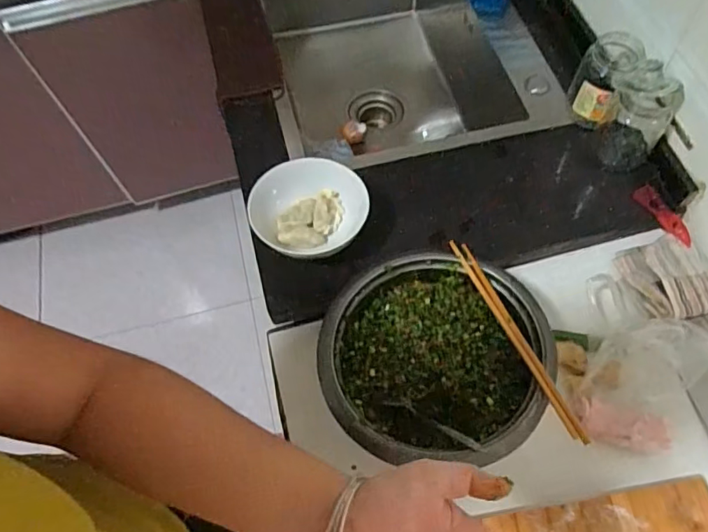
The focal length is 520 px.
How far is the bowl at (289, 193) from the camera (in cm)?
67.4
